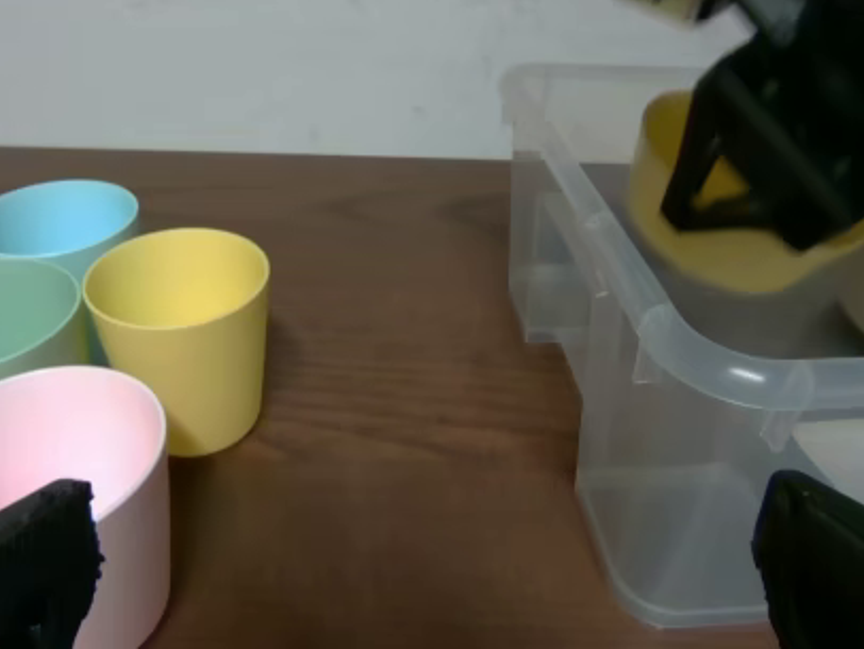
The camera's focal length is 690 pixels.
[INFO] the yellow cup seen at (x=175, y=288) sideways distance from gripper: left by 4.5 inches
[INFO] the container seen at (x=728, y=396) range from camera: 6.8 inches
[INFO] fingertip-to-light blue cup seen at (x=56, y=222) distance: 12.9 inches
[INFO] the container seen at (x=728, y=396) left/right of gripper: right
[INFO] forward end effector travel left to the yellow cup seen at (x=175, y=288): 8.8 inches
